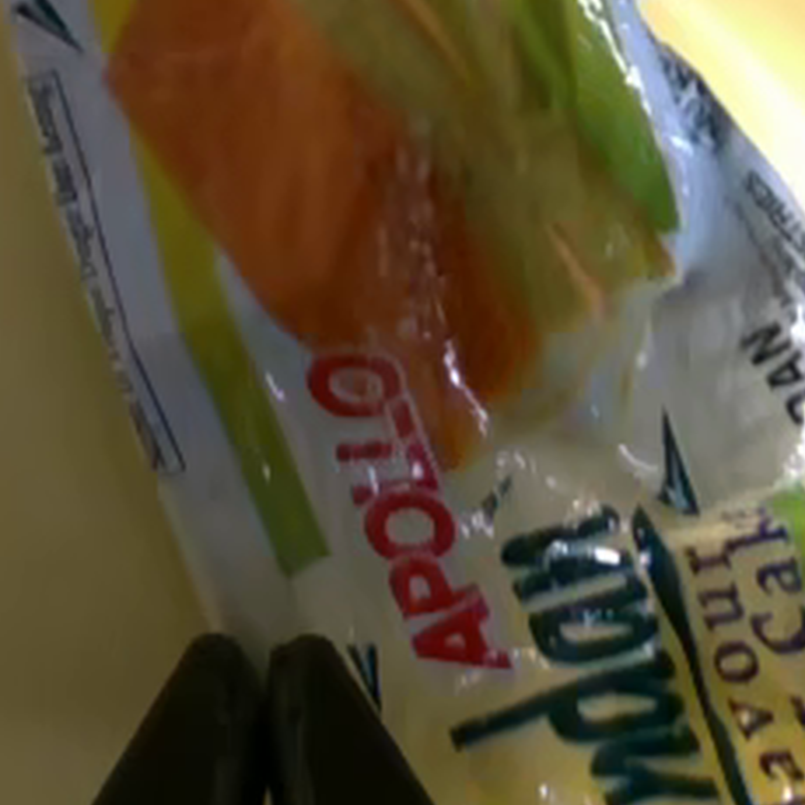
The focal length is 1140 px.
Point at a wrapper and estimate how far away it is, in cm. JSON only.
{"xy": [526, 446], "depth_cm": 8.7}
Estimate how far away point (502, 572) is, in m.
0.088
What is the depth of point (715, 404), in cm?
8.7
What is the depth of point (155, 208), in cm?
8.8
